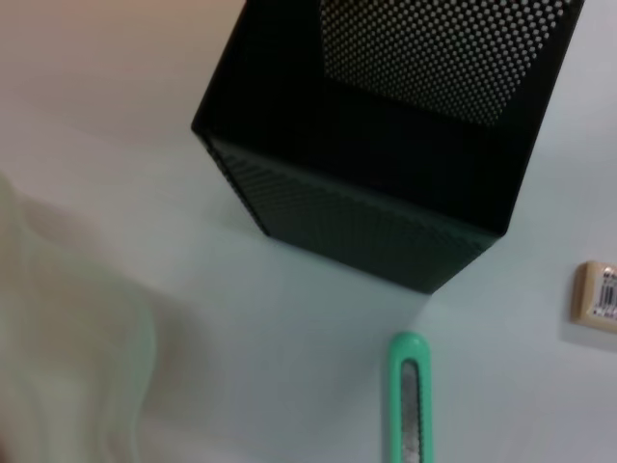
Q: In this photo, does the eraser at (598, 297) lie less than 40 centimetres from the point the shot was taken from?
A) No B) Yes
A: B
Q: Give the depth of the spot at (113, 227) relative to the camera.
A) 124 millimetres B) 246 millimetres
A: B
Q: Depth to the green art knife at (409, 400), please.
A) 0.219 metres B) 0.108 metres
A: A
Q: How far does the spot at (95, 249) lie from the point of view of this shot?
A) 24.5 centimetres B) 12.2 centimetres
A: A
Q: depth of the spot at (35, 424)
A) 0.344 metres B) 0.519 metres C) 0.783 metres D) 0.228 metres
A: D
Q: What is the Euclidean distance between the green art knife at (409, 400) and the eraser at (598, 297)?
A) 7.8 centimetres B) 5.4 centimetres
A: A
